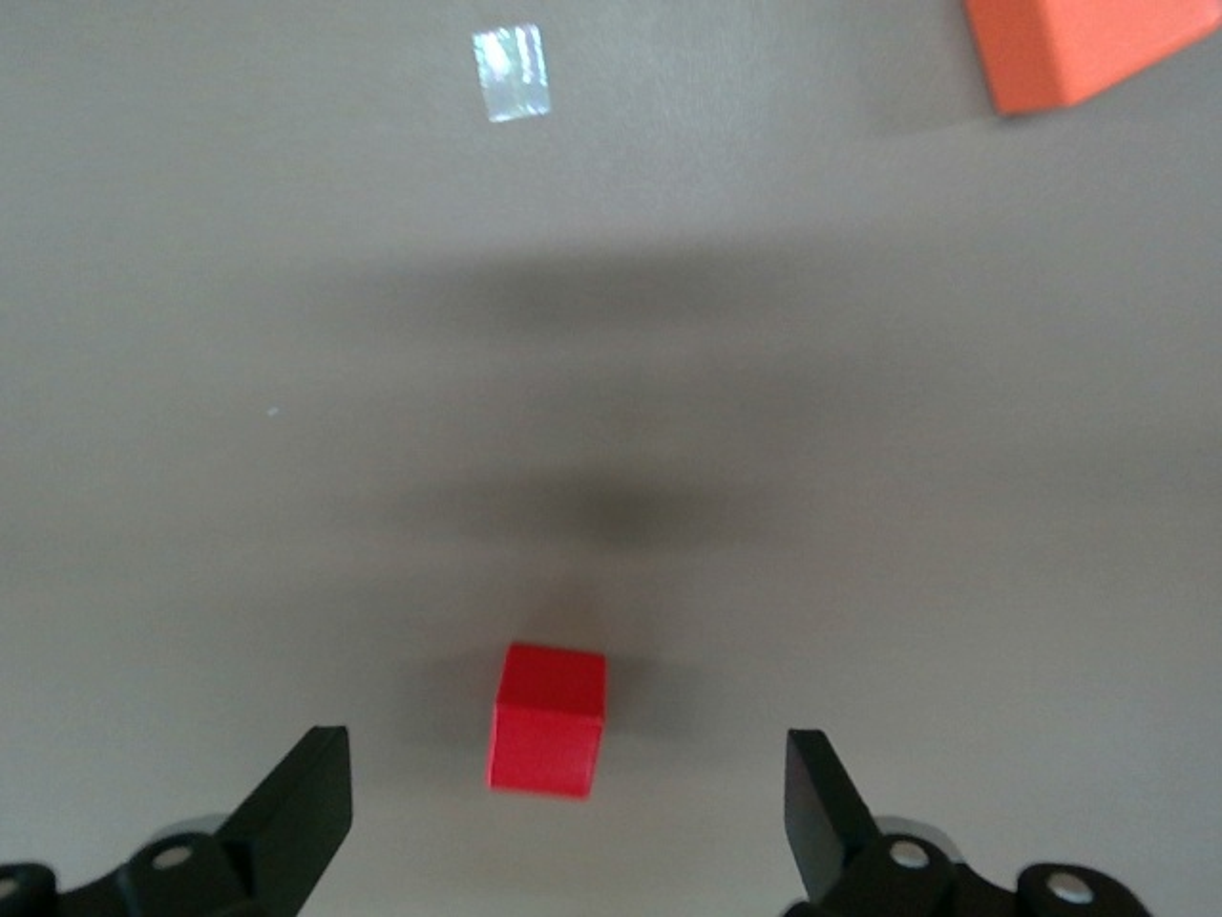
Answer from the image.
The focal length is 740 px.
Question: Give your best guess for how wide the red block at pixel column 548, row 717 is. (in centimeters)
Answer: ~4.7 centimeters

Question: Looking at this photo, what's the depth of the red block at pixel column 548, row 717, in centimeters?
Answer: ~32.5 centimeters

Question: the depth at the orange cube at pixel column 1054, row 52, in centimeters?
Answer: ~23.1 centimeters

